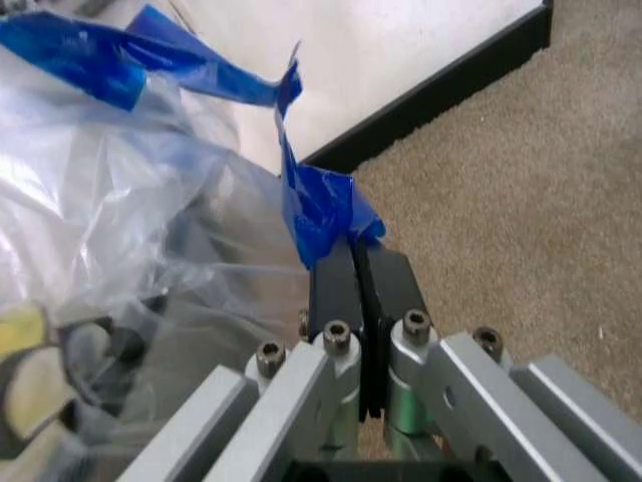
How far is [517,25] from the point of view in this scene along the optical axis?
44.0 cm

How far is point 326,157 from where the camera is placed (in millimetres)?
467

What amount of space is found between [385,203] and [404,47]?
0.502ft

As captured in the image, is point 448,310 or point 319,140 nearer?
point 448,310

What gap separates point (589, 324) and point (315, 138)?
13.22 inches

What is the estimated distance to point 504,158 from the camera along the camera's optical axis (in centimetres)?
39.4

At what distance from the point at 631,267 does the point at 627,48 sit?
0.854 feet

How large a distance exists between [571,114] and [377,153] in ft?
0.776

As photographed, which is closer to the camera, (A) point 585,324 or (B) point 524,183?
(A) point 585,324

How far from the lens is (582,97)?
39.3cm

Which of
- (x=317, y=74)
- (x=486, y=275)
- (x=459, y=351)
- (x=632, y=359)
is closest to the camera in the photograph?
(x=459, y=351)

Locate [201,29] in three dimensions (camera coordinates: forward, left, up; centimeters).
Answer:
(35.5, 12.7, 17.5)

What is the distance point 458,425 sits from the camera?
0.073 meters

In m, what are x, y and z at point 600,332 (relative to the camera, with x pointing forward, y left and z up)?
(0.267, -0.237, -0.056)

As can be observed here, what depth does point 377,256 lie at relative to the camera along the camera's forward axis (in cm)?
11.6

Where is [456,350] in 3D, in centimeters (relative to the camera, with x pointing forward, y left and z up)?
(7.4, -3.2, -1.9)

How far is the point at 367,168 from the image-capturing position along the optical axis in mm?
477

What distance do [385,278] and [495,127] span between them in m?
0.402

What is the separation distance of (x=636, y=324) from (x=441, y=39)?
1.038 feet

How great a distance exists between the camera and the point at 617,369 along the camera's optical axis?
0.822ft

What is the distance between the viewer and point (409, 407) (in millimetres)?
88

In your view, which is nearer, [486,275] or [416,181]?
[486,275]

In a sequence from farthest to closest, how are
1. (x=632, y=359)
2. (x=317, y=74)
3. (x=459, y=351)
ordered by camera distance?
(x=317, y=74) > (x=632, y=359) > (x=459, y=351)
